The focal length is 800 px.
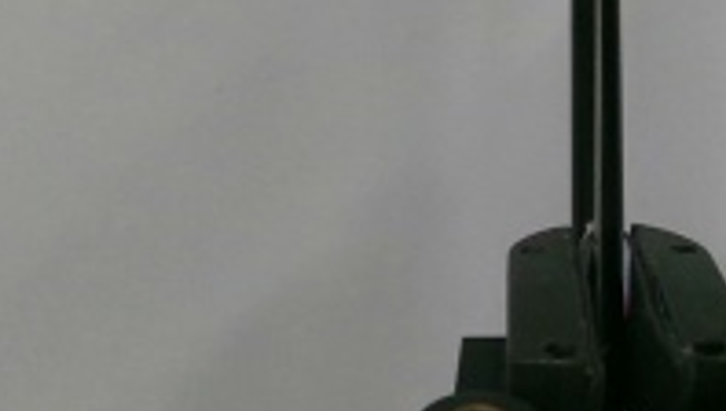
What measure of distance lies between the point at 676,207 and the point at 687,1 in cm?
4.5

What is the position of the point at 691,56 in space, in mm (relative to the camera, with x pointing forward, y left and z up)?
(155, -67, 31)

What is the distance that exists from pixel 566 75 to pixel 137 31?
94 mm

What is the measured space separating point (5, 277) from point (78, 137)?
0.032m

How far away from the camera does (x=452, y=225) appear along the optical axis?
156 millimetres

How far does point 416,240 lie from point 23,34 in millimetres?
101

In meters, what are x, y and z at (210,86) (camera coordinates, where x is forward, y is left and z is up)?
(0.179, 0.031, 0.025)

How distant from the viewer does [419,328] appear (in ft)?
0.499

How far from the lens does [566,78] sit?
0.160m

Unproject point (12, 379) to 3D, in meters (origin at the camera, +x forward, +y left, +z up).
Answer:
(0.170, 0.067, -0.035)

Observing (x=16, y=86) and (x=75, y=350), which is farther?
(x=16, y=86)

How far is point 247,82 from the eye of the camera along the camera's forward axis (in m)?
0.177

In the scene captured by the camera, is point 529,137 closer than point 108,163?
Yes

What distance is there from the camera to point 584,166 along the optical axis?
0.095 m

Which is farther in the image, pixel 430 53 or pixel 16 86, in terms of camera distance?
pixel 16 86

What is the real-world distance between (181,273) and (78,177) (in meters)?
0.032

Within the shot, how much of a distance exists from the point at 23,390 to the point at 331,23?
0.096 m

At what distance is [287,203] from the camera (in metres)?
0.166

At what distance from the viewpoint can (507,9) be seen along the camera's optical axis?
168 mm

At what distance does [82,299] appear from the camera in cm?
17.1

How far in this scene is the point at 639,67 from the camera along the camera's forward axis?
0.514ft
